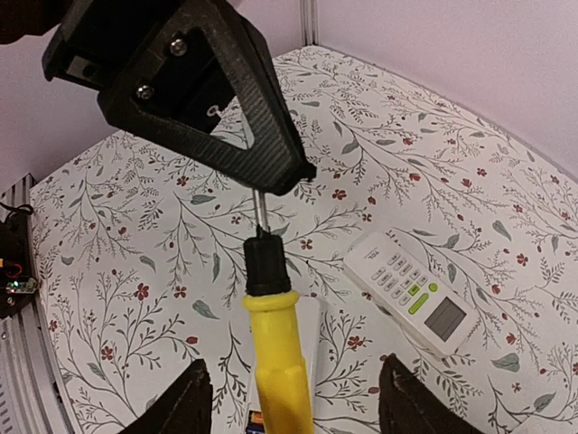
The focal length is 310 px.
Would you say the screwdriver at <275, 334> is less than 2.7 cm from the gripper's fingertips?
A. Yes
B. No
A

